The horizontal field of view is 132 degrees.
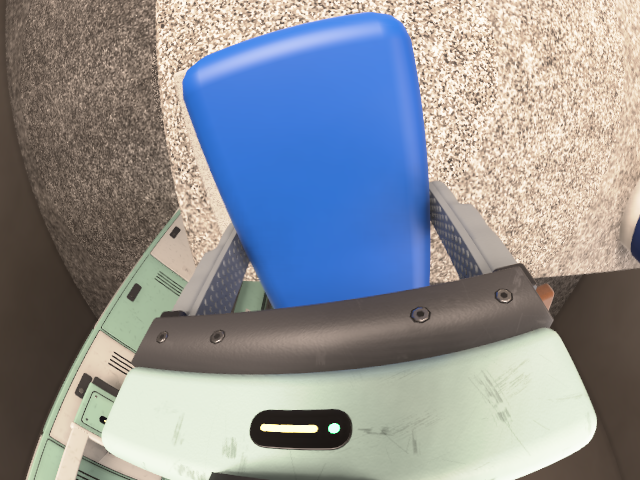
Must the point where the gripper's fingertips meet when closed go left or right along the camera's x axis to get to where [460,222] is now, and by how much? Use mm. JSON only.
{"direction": "right", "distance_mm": 48}

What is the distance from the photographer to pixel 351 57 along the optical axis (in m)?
0.084

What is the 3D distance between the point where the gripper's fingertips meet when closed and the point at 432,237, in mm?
341

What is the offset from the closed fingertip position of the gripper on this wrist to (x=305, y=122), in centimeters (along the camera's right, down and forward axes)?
(-1.4, -3.1, -5.4)

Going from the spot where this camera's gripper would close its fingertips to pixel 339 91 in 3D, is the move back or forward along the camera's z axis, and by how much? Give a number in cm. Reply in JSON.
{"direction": "back", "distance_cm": 6.0}

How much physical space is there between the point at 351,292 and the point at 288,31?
12.8 cm

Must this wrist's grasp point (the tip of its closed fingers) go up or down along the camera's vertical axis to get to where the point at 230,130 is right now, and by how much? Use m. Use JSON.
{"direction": "up", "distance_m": 0.030}

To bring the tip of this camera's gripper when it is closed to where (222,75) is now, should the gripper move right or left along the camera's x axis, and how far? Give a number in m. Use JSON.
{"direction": "left", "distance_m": 0.045}

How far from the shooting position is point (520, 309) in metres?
0.049

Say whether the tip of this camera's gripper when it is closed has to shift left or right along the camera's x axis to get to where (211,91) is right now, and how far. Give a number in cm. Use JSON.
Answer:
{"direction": "left", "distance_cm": 5.0}

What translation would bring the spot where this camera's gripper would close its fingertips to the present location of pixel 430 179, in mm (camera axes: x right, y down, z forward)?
(155, -76, 231)

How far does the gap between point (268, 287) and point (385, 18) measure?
14.0 centimetres

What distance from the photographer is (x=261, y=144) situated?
0.339 ft

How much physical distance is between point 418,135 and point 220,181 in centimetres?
8.6

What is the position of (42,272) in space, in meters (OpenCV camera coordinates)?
(-1.896, 0.222, 1.209)

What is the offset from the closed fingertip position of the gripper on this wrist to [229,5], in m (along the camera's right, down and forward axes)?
(-0.121, -0.278, 0.094)

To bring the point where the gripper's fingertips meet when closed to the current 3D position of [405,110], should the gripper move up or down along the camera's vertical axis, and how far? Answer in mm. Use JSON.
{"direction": "up", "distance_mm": 36}

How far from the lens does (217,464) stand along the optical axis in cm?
3.7

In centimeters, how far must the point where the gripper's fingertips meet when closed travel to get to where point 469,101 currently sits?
31.2

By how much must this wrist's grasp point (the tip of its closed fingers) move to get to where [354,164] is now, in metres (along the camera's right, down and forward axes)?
(0.005, -0.017, -0.044)
